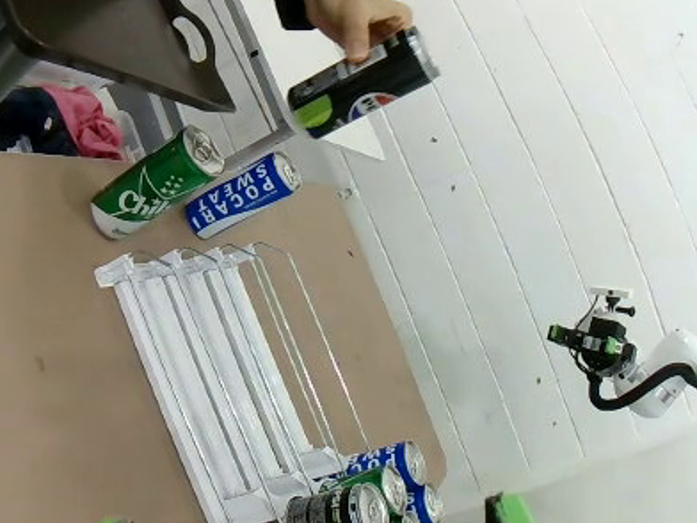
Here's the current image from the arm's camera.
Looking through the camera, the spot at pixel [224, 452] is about 0.60 m away.
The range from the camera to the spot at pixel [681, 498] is 1.86 m.
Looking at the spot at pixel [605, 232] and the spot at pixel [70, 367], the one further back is the spot at pixel [605, 232].
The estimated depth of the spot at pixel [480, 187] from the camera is 2.08 m.
